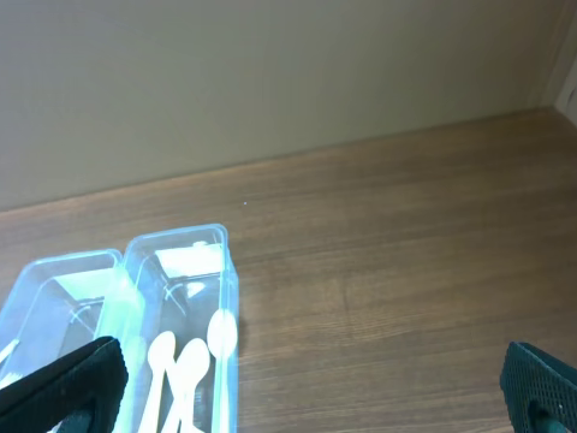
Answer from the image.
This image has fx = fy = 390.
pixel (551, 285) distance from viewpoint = 48 centimeters
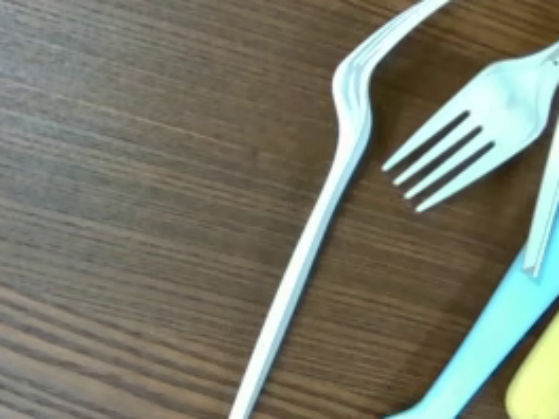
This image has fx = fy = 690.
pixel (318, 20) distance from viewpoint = 22 centimeters
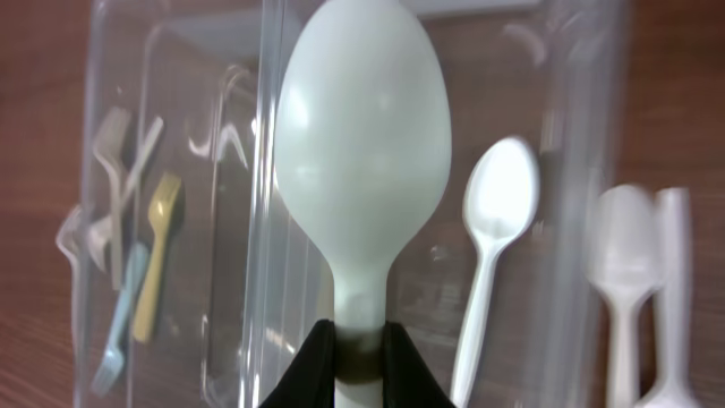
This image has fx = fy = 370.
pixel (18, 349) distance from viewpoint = 42 centimeters
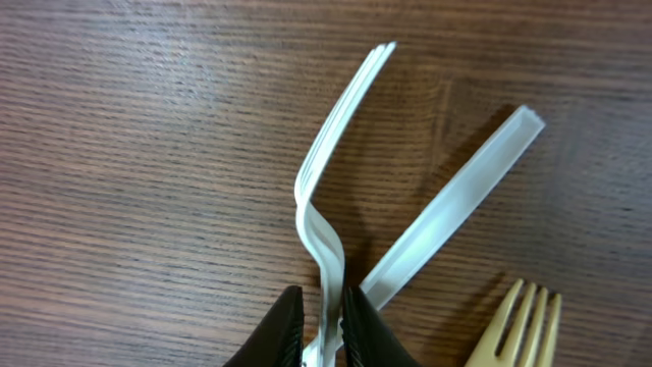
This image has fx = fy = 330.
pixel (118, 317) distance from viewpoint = 12 centimeters
